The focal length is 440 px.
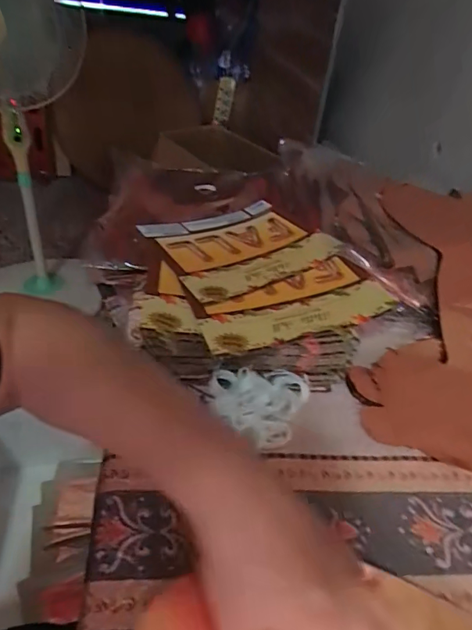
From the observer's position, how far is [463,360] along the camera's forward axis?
47.7cm

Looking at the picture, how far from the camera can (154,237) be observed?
49.5cm

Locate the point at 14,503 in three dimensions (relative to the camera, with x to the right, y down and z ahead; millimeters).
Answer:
(-490, 415, 999)

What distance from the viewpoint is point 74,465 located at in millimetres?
1064

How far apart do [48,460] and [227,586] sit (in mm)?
965

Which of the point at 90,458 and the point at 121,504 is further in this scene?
the point at 90,458

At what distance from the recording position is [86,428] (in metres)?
0.306

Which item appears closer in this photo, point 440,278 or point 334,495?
point 334,495

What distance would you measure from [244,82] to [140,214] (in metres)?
1.712

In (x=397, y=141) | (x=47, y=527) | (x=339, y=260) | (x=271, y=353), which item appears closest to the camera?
(x=271, y=353)

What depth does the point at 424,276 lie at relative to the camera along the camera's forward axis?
501 mm

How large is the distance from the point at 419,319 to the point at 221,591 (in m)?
0.399

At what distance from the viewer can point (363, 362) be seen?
18.47 inches

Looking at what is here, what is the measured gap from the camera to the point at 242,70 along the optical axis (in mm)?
1930

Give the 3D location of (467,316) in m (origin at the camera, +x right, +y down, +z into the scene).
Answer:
(0.264, 0.001, 0.499)

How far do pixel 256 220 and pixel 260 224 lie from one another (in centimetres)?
1.2

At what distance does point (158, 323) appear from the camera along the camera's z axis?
40.4 cm

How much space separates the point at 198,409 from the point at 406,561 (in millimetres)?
196

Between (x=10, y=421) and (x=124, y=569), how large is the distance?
850mm

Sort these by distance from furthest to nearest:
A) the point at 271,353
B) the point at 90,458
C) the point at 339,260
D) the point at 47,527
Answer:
the point at 90,458
the point at 47,527
the point at 339,260
the point at 271,353

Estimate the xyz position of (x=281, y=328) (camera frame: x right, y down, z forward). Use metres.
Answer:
(0.042, 0.013, 0.412)

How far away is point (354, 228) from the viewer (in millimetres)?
518

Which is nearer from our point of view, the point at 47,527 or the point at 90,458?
the point at 47,527
